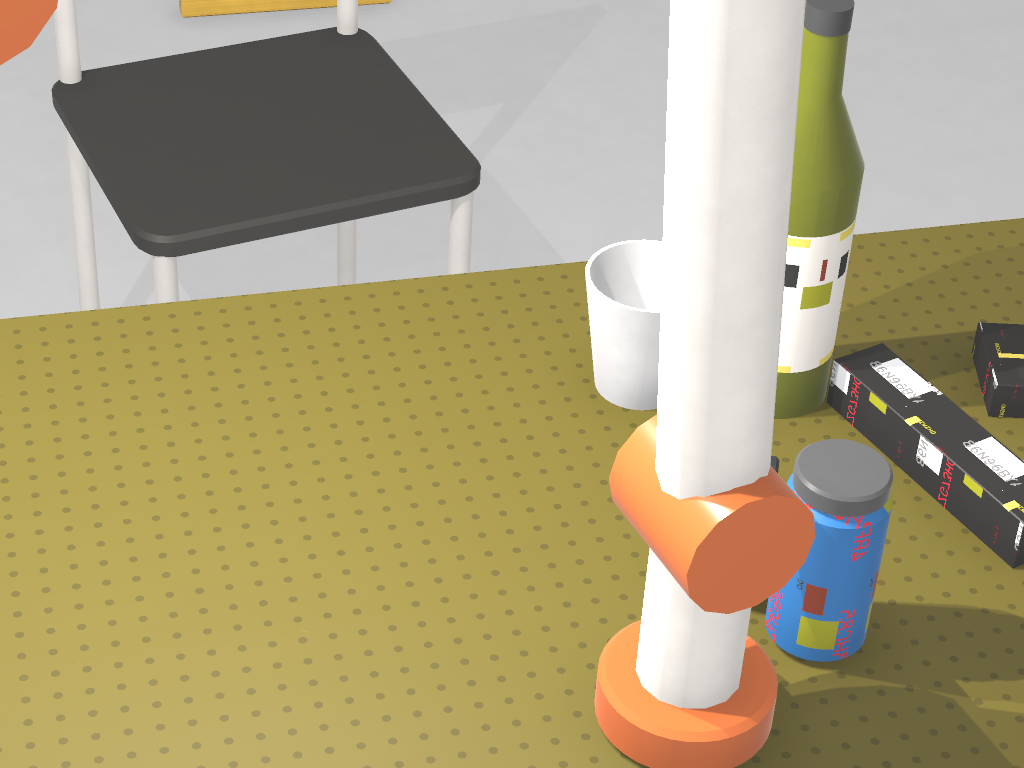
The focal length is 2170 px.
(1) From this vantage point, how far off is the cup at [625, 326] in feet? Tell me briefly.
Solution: The depth is 4.8 ft.
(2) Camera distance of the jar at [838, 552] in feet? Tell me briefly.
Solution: Around 4.1 ft.
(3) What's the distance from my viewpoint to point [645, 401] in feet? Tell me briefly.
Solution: Its depth is about 4.9 ft.
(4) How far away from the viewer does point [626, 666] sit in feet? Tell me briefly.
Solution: Looks like 4.1 ft.
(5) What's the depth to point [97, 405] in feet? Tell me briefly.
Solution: Estimated at 4.9 ft.
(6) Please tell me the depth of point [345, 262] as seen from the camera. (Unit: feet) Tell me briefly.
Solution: Approximately 10.3 ft.
